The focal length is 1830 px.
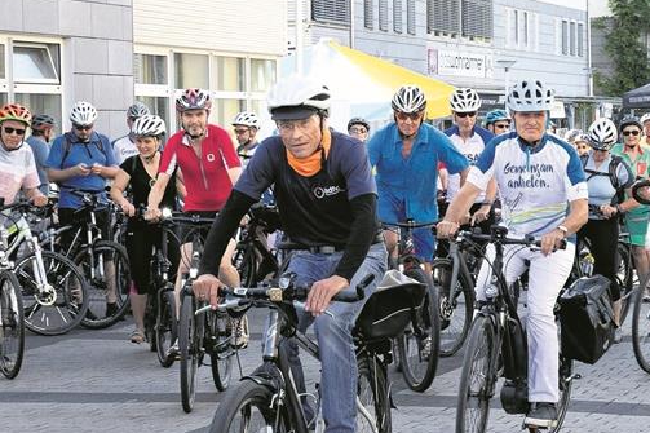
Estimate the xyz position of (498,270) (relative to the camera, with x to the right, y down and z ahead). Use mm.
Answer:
(825, 259, 8712)

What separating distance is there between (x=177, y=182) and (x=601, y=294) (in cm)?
568

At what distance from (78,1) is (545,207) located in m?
13.6

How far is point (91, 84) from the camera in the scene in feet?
73.8

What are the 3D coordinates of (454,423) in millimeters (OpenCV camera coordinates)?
(724, 1159, 10272)

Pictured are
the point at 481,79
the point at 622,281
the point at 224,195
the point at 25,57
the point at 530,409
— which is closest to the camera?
the point at 530,409

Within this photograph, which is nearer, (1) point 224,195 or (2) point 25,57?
(1) point 224,195

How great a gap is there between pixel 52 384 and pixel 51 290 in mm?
1689

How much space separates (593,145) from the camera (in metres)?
14.7

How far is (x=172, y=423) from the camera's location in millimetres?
10309

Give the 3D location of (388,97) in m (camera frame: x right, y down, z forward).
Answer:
(0.72, -1.36, 20.94)

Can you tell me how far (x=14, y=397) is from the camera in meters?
11.7

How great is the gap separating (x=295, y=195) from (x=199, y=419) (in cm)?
362

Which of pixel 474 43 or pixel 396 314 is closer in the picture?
pixel 396 314

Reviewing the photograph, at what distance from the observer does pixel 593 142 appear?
1471cm

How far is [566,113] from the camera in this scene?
57.6 metres

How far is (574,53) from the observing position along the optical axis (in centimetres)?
5866

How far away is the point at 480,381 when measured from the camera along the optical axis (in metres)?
8.63

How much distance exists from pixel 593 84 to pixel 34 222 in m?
47.8

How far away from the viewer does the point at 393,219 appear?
500 inches

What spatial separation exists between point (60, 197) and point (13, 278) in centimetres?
348

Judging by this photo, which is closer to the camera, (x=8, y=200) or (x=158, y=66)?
(x=8, y=200)

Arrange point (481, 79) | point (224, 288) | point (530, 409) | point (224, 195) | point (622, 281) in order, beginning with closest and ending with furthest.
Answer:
1. point (224, 288)
2. point (530, 409)
3. point (224, 195)
4. point (622, 281)
5. point (481, 79)
